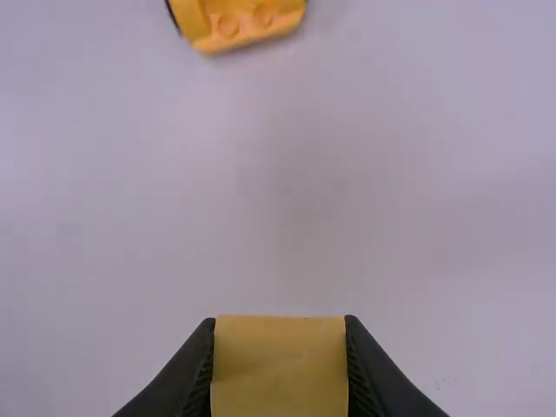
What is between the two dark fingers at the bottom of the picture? A plain yellow block
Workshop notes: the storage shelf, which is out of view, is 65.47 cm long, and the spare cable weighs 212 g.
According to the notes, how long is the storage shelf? The storage shelf is 65.47 cm long.
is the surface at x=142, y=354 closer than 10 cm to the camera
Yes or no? no
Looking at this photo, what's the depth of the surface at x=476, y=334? 21.0 cm
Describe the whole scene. Two black gripper fingers at the bottom hold a yellow block against a plain, pale, slightly purple background. At the top, left of centre, is part of another yellow-orange object with two round features, cut off by the edge of the photo.
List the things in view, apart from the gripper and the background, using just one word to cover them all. Blocks
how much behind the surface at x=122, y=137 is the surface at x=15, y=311 2.8 cm
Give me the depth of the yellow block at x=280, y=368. 7.8 cm
